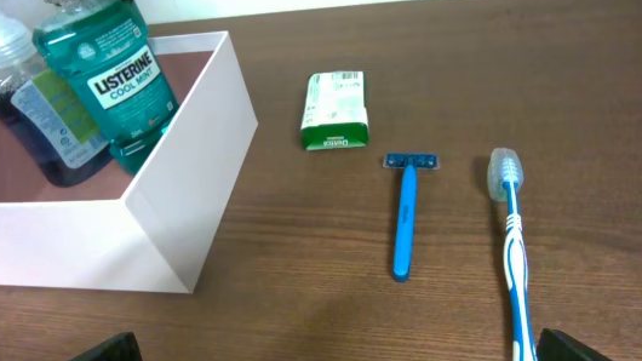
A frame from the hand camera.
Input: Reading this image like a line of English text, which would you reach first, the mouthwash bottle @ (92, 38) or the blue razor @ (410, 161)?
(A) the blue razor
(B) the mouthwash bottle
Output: B
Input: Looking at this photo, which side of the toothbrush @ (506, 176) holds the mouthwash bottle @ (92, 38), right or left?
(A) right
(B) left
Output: B
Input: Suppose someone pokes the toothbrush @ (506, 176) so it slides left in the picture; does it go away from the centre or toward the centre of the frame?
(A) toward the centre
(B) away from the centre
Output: A
